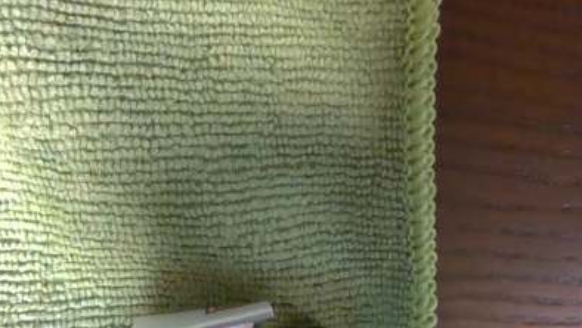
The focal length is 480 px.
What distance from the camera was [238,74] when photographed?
0.261 ft

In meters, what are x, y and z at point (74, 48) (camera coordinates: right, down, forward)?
(-0.034, -0.018, 0.076)

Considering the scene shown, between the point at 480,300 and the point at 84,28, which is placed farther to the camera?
the point at 480,300

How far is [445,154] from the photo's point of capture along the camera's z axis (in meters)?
0.091

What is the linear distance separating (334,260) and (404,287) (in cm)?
1.5

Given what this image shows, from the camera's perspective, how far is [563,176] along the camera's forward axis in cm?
9.5

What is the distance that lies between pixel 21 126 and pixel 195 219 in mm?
31

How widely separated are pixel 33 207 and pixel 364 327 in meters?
0.063

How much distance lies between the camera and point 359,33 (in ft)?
0.264

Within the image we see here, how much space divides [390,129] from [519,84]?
0.028 meters

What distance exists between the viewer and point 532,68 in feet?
0.297

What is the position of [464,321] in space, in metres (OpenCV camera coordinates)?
(0.036, 0.033, 0.097)

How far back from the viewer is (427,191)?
0.087 meters

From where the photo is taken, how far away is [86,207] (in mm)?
80

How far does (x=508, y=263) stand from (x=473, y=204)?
0.015 metres

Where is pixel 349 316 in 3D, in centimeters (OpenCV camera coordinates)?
(1.1, 2.9, 9.0)

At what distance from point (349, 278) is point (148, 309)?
37 mm

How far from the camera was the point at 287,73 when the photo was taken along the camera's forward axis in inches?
3.17

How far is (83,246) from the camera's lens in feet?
0.267
